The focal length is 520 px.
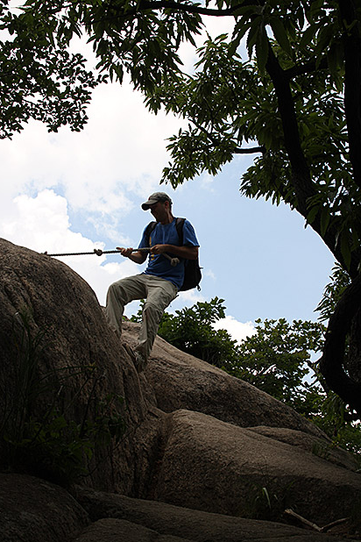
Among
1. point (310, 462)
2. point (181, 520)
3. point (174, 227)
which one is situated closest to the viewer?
point (181, 520)

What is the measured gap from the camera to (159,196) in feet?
22.5

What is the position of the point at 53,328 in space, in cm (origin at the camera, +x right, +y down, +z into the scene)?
(-110, 50, 453)

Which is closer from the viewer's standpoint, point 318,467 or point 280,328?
point 318,467

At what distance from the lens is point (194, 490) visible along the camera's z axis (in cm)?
494

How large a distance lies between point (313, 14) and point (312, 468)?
390cm

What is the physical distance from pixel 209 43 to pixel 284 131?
3.56m

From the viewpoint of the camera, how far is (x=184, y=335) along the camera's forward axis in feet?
38.8

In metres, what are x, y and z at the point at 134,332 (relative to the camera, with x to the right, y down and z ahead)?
(-0.79, 1.06, 8.96)

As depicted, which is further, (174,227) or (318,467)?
(174,227)

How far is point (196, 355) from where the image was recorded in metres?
12.0

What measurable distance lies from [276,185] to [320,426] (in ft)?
18.7

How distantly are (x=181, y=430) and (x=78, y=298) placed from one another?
1839 millimetres

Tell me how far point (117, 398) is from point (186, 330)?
8.22 meters

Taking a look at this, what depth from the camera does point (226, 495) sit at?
188 inches

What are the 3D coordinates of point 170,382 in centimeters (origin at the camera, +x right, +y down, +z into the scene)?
(-14, 160, 747)

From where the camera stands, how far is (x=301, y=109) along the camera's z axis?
5.65 metres

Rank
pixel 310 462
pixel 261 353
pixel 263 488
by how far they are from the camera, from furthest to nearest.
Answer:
1. pixel 261 353
2. pixel 310 462
3. pixel 263 488

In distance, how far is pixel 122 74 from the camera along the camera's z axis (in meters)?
5.25

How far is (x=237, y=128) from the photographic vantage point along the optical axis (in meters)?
5.72

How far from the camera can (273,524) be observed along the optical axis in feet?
11.0

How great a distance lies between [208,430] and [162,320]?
6.70 meters
